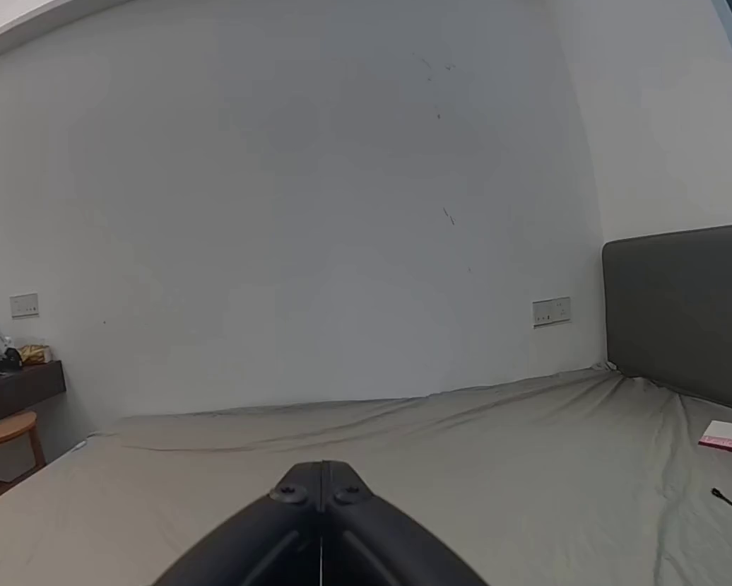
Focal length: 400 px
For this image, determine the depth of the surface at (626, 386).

1.206 metres

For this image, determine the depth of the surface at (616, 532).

0.527 metres

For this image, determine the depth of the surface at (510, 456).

0.896 metres

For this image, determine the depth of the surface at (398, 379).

1.445 metres

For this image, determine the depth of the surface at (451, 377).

1.461 metres

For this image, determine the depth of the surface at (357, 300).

1.426 metres

